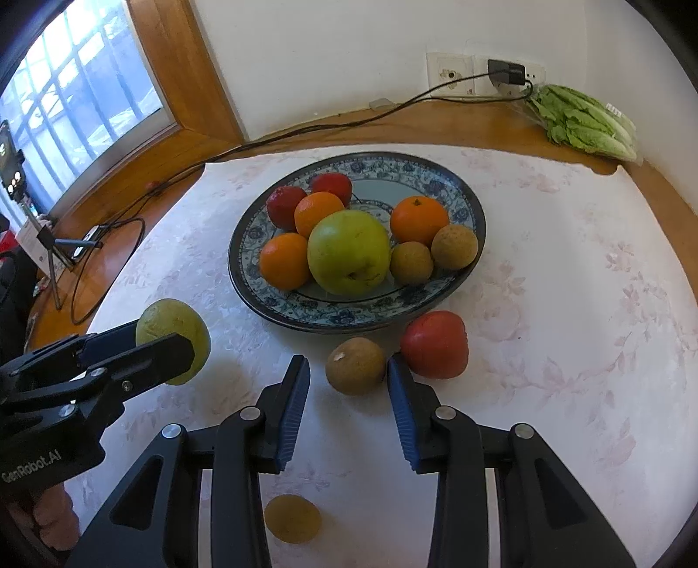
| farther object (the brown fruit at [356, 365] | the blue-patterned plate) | the blue-patterned plate |
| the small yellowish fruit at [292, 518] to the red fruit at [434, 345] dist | 96mm |
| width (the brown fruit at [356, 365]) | 26mm |
